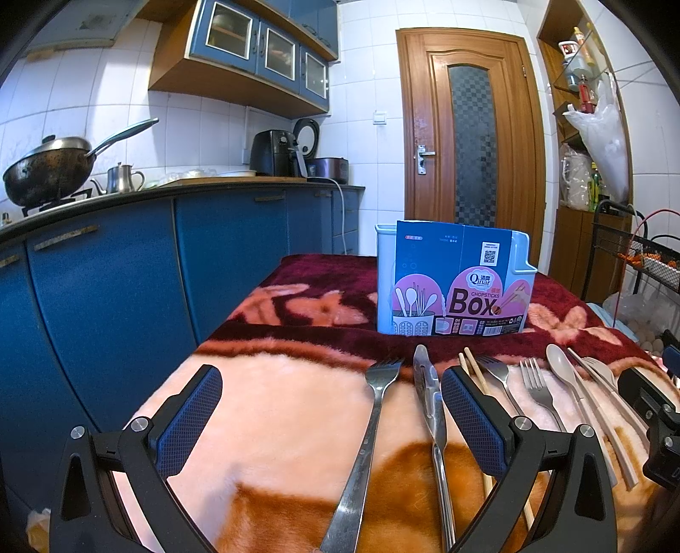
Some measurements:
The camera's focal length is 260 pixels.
**depth of the spot at pixel (166, 132)
Answer in inches. Answer in JSON.**
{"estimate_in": 32.2}

**What's the distance from my viewpoint to the spot at pixel (192, 253) (inches)? Answer in JSON.**
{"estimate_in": 23.4}

**What margin of depth does the spot at pixel (317, 126) have over the spot at pixel (310, 243) (inches)? Answer in JSON.**
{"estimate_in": 12.6}

**how about the spot at pixel (351, 192), is it farther than 120in from the camera
Answer in JSON.**
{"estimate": false}

**Looking at this photo, would you say the spot at pixel (517, 440) is nearer to the camera than the spot at pixel (393, 295)? Answer in JSON.**
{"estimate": true}

